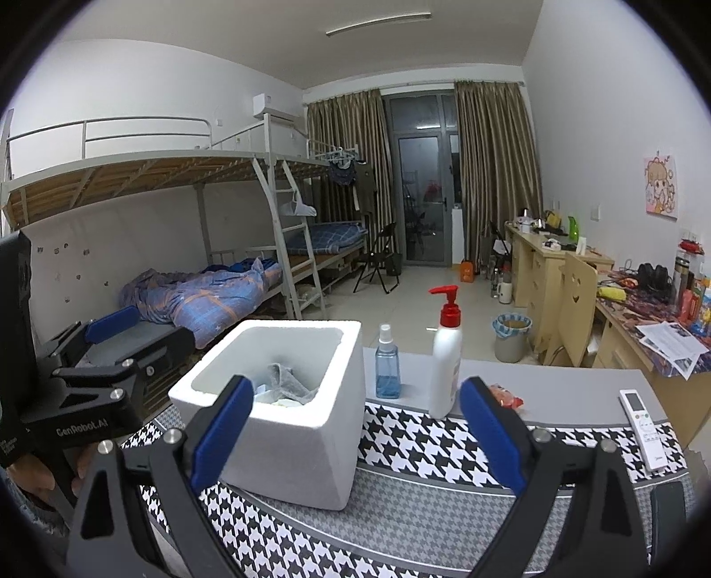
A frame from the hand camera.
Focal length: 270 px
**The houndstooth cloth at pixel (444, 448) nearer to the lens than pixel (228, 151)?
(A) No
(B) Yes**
B

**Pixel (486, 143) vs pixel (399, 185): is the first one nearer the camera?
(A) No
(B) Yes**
B

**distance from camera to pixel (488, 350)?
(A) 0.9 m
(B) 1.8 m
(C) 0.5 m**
B

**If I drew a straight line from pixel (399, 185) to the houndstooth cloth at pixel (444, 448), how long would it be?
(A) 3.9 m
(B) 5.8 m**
A

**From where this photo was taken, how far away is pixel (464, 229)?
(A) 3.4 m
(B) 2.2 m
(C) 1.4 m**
A

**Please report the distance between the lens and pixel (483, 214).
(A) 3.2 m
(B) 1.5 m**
A

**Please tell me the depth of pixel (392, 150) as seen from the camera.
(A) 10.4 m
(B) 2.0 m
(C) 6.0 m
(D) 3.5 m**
D

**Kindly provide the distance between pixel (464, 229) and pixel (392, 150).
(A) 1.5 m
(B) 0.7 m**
A

